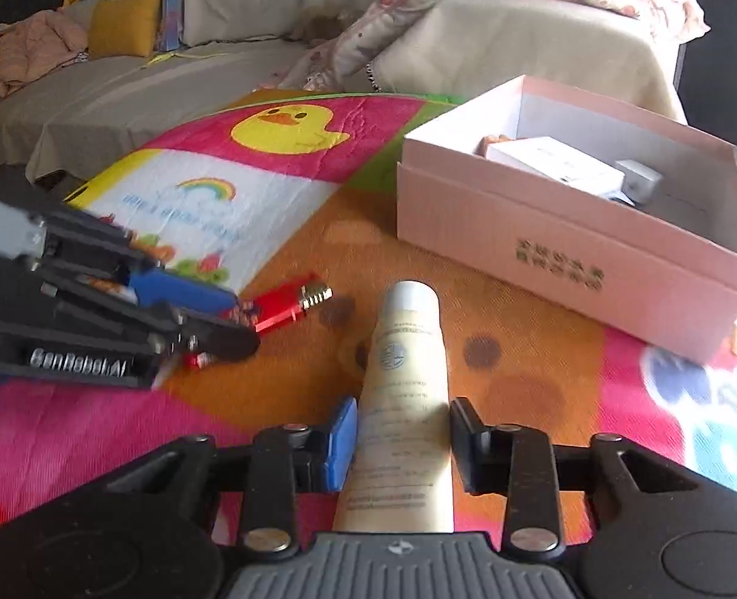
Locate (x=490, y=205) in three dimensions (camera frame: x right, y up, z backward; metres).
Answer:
(0.061, 0.048, -0.220)

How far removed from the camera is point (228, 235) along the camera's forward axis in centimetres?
28.8

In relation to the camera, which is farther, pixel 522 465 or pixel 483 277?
pixel 483 277

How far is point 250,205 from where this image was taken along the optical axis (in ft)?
1.030

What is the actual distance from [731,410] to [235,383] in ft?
0.807

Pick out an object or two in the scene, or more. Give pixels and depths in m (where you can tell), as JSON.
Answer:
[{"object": "white carton", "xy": [552, 165]}, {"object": "open pink box", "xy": [546, 247], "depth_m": 0.214}, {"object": "cream tube", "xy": [410, 357], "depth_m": 0.157}]

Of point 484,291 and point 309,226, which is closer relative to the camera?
point 484,291

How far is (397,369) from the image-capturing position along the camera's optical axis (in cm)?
15.2

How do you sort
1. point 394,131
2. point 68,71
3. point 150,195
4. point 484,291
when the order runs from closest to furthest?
point 484,291 < point 150,195 < point 394,131 < point 68,71

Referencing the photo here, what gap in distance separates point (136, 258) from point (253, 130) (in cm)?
27.6

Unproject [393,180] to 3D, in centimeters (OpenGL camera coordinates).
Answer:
(1.9, 9.0, -33.4)

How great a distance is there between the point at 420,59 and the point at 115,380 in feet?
1.512

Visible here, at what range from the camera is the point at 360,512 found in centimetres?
10.6

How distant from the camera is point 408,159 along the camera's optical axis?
23.6cm

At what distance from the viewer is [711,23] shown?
0.567 metres

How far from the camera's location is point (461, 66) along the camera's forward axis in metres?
0.457

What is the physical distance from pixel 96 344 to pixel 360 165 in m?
0.269

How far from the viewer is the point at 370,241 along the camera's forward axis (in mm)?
276
